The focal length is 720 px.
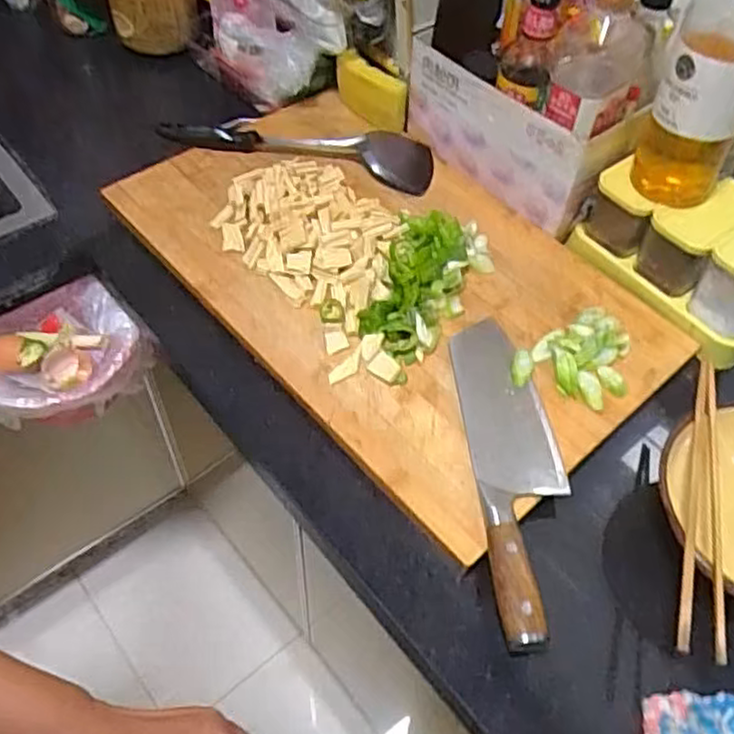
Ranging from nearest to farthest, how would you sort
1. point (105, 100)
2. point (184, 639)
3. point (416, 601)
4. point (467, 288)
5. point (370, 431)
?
point (416, 601) → point (370, 431) → point (467, 288) → point (105, 100) → point (184, 639)

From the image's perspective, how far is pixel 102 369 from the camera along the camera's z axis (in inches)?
29.34

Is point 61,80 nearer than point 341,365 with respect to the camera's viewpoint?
No

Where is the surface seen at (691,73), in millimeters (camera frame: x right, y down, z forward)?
(279, -252, 600)

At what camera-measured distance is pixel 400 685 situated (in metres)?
1.19

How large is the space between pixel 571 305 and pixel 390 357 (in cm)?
19.1

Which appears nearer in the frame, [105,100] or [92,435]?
[105,100]

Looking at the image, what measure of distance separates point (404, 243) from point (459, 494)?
0.26 m

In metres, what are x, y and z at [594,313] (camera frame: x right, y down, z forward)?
(0.222, -0.052, 0.689)

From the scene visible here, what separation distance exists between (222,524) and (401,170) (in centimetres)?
75.0

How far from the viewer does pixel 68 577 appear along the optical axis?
126.2 centimetres

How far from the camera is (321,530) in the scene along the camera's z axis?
1.978 feet

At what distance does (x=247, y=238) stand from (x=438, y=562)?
14.85 inches

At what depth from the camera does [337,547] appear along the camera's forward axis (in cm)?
59.3

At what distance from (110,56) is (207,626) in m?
0.91

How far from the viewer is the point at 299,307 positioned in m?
0.69

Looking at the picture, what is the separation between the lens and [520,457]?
0.60 meters

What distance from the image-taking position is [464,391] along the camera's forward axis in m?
0.66

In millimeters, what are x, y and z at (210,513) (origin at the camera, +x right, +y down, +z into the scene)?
(-276, 259, 1286)

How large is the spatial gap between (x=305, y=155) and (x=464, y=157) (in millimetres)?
180

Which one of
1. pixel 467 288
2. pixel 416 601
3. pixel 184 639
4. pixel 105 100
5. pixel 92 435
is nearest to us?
pixel 416 601

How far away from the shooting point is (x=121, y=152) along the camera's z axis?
3.365ft

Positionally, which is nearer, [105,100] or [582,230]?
[582,230]
